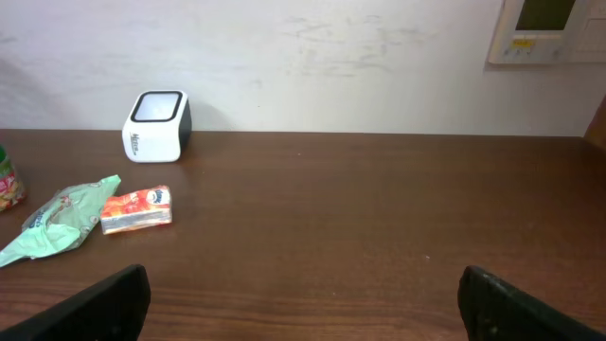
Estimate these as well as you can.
The lateral move that lines the hand up with the packet at column 55, row 228 is 0.263m to the left.
Only counting the approach direction, the packet at column 55, row 228 is forward of the fingertip plane by 0.195m.
